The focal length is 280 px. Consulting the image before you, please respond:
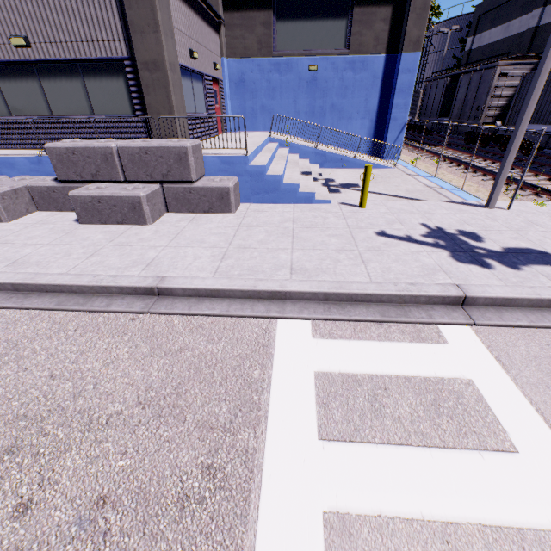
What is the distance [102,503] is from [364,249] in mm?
5397

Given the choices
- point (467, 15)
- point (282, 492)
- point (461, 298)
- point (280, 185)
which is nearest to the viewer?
point (282, 492)

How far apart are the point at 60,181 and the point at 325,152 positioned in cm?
1096

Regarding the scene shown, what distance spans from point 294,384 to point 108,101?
1086cm

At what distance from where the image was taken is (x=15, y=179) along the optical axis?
8.07 m

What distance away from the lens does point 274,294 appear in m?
4.55

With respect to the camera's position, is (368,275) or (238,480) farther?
(368,275)

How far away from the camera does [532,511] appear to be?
2.22 metres

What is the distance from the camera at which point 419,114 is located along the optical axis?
26.8 meters

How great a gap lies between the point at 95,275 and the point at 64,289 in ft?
1.76

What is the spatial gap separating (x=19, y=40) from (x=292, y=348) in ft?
39.6

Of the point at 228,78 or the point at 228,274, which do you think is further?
the point at 228,78

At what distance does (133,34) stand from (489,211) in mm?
11350

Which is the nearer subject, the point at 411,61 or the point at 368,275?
the point at 368,275

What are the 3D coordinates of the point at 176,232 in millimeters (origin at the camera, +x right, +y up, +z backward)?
(-2391, 1034, -6684)

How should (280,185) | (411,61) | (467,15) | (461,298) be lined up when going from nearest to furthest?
(461,298) < (280,185) < (411,61) < (467,15)

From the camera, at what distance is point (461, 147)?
20.2 metres

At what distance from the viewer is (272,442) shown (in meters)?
2.71

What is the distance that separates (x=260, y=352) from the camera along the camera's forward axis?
12.2ft

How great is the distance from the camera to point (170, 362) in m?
3.57

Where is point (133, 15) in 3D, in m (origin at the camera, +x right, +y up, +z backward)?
(-3.97, 7.28, -7.72)

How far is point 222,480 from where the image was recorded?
2428 millimetres

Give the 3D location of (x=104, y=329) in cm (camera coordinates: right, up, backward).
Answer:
(-257, -81, -414)
